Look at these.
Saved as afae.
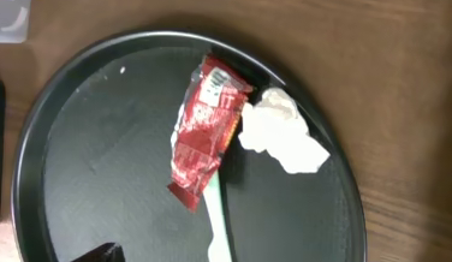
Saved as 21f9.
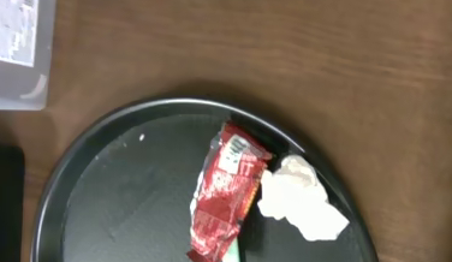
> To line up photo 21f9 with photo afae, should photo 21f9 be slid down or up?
Up.
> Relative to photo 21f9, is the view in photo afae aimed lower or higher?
Lower.
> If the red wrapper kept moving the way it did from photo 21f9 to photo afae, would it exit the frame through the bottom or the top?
The top.
